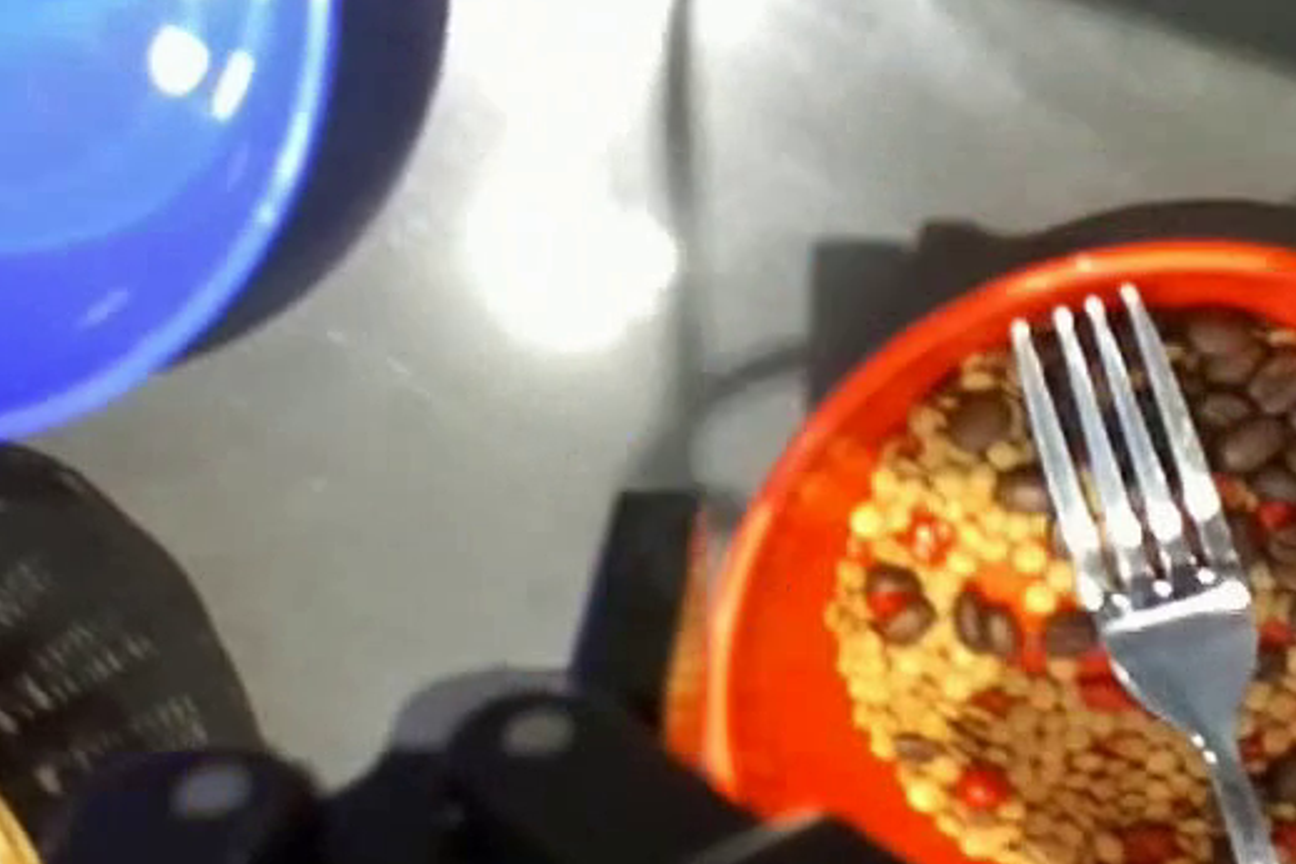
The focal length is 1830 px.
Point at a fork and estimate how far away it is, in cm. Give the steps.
Position in the image: (1179, 648)
Edges: (1109, 658), (1253, 611)
Size in the image = sqrt((1253 - 1109)^2 + (658 - 611)^2) = 151 px
True size ≈ 2.4 cm
Distance = focal length * true size / size in the image = 1830 * 2.4 / 151 = 29.1 cm
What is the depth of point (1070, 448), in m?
0.29
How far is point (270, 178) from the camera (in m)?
0.27
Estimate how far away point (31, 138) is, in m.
0.30
